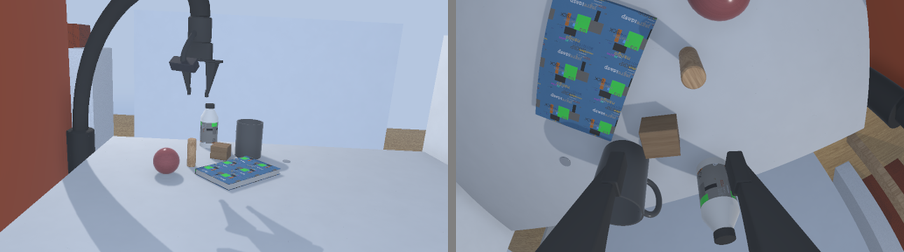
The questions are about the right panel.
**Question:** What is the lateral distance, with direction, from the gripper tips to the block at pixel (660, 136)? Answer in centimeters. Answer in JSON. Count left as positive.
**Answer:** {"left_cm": 2.1}

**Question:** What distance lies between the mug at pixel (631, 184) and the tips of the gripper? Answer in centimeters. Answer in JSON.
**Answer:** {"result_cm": 19.7}

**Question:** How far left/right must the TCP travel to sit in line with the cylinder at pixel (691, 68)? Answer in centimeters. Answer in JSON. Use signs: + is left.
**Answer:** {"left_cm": -1.4}

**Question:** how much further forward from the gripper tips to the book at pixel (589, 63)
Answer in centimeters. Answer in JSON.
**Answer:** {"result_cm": 17.8}

